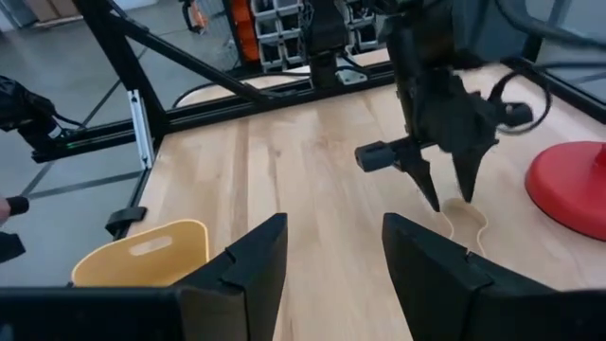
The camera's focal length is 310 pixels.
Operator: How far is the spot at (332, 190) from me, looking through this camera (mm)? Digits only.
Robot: 435
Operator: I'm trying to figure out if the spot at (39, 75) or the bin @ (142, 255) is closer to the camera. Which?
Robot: bin @ (142, 255)
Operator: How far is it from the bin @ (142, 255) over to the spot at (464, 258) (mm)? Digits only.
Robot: 354
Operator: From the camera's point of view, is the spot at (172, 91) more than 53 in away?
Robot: yes
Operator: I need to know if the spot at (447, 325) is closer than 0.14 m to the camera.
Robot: yes
